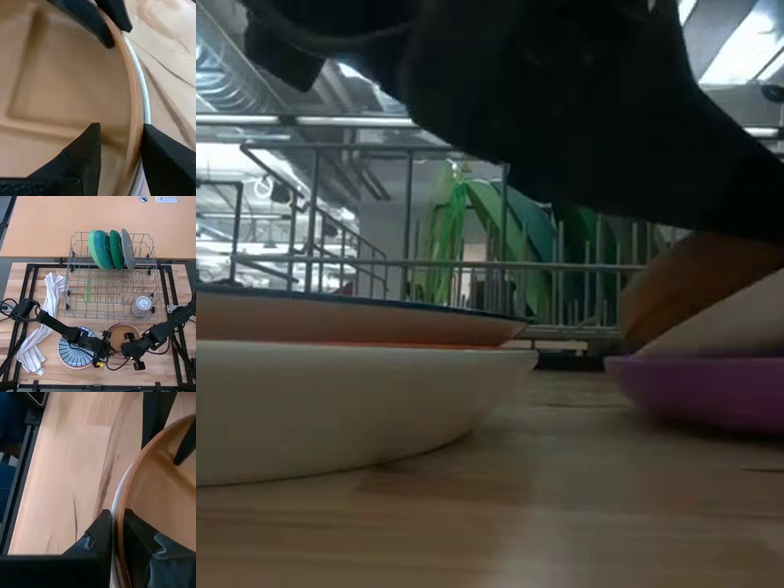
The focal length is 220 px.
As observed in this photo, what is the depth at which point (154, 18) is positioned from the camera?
259 millimetres

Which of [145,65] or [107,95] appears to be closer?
[107,95]

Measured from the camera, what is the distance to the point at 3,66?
153mm

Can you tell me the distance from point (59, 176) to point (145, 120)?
0.193 ft

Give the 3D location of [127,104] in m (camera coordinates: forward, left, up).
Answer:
(0.121, -0.016, -0.004)

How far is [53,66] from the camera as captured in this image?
0.147 metres

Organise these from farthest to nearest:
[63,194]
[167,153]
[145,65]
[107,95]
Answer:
[145,65]
[107,95]
[167,153]
[63,194]

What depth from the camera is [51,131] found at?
13.3cm

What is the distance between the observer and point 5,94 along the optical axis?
149 millimetres

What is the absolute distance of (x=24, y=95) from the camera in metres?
0.147

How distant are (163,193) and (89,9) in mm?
90

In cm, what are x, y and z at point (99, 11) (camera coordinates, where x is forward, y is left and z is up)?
(11.9, -0.1, 4.7)

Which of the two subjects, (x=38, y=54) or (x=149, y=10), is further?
(x=149, y=10)

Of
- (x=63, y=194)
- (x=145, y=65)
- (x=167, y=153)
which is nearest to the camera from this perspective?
(x=63, y=194)

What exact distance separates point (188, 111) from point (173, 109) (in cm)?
1.2

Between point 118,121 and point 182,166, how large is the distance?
2.31 inches

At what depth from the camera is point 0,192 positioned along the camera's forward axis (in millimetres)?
34

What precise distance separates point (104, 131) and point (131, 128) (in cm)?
2.7

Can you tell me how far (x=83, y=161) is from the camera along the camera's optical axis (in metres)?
0.068

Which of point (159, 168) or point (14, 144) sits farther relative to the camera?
point (14, 144)

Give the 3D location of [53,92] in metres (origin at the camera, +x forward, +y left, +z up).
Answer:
(0.143, 0.029, 0.004)

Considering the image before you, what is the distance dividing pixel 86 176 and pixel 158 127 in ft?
0.410

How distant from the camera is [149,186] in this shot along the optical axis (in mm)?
89
